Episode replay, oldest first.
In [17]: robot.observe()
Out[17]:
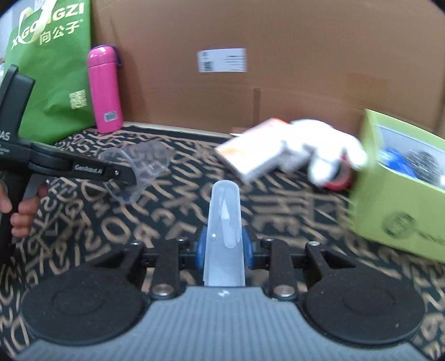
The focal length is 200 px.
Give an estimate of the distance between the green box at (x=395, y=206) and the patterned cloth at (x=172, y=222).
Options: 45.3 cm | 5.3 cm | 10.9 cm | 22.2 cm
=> 22.2 cm
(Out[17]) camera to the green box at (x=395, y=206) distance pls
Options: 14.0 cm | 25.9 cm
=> 14.0 cm
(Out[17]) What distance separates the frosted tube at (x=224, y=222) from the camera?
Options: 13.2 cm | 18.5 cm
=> 13.2 cm
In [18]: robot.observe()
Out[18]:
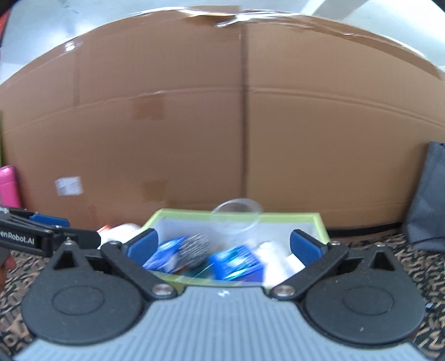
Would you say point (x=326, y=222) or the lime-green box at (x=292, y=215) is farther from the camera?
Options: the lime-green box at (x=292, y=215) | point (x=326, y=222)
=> point (x=326, y=222)
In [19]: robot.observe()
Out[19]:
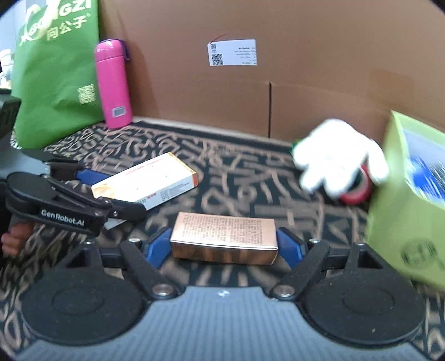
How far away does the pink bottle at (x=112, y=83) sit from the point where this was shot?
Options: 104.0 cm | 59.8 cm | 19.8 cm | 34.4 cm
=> 34.4 cm
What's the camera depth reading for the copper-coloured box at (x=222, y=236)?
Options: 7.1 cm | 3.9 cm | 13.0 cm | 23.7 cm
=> 13.0 cm
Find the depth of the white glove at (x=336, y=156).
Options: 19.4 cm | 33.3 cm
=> 19.4 cm
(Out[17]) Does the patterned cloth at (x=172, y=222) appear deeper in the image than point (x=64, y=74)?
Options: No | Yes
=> No
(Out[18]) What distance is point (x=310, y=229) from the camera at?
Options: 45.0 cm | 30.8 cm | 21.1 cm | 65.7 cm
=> 30.8 cm
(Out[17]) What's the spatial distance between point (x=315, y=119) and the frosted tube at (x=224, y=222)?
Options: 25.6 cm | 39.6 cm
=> 25.6 cm
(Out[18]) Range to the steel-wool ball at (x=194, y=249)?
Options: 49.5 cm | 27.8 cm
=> 27.8 cm
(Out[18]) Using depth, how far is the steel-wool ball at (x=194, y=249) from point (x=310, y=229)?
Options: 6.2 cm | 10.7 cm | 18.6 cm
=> 18.6 cm
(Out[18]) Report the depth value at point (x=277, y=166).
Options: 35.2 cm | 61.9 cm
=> 35.2 cm
